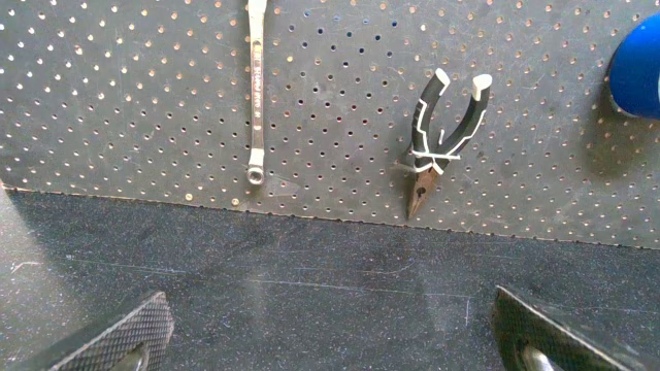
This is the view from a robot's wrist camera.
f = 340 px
Distance from the claw tips to the wrench at pixel 255,93 is estimated at 0.251 metres.
Distance from the claw tips to the pegboard at pixel 124,103 is estimated at 0.322 metres.
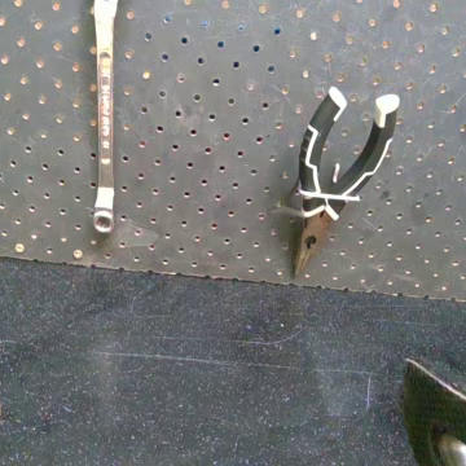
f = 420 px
Distance from the claw tips to the wrench at pixel 101,117 is estimated at 0.252 metres.
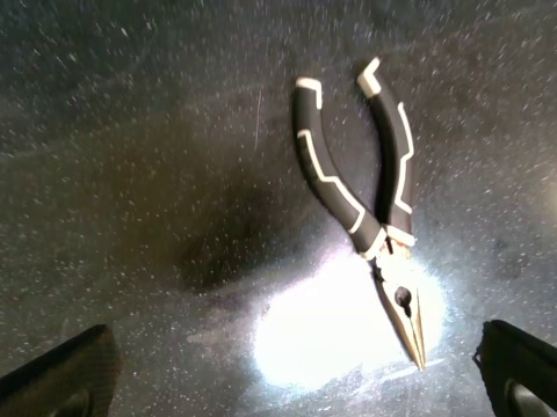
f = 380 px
Distance from the claw tips to the pliers at pixel 390,242 is estimated at 0.111 metres.
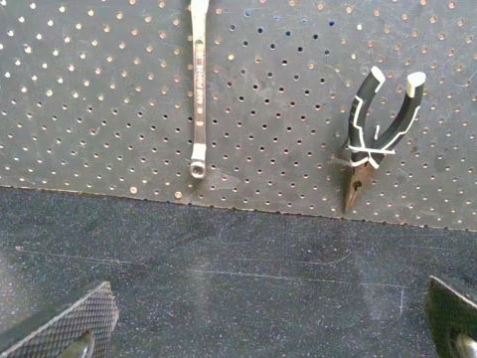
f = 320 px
Distance from the claw tips to the pegboard at pixel 71,99 is estimated at 0.322 metres.
